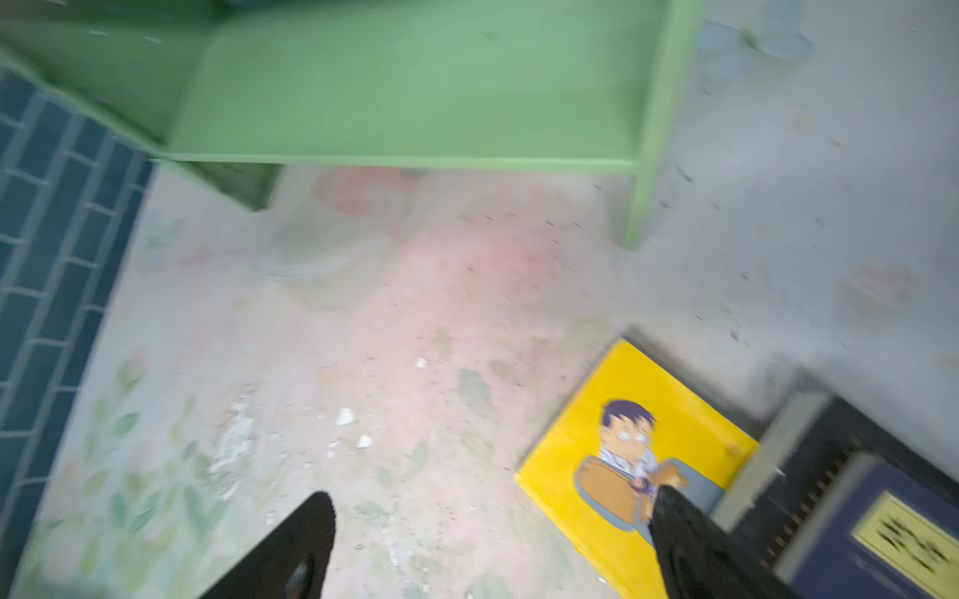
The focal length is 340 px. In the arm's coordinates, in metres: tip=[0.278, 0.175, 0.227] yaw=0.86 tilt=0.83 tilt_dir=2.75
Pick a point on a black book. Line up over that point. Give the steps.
Black book: pixel (819, 436)
Going straight down, the gripper lands at: (562, 454)
Gap right in the picture ≈ 0.164 m
Gap up in the picture ≈ 0.015 m
Picture right, in the arm's axes = (cos(yaw), sin(yaw)) = (cos(0.86), sin(0.86)) = (0.652, 0.758)
Picture up, in the arm's axes = (-sin(yaw), cos(yaw)) = (-0.758, 0.652)
Move = gap right × picture right + gap up × picture up = 0.164 × (0.652, 0.758) + 0.015 × (-0.758, 0.652) = (0.096, 0.134) m
Target = tip + move = (0.278, 0.175) + (0.096, 0.134) = (0.374, 0.309) m
Length of the move = √(0.096² + 0.134²) = 0.165 m
Lined up already (within 0.02 m)? 0.165 ≥ 0.02, so no
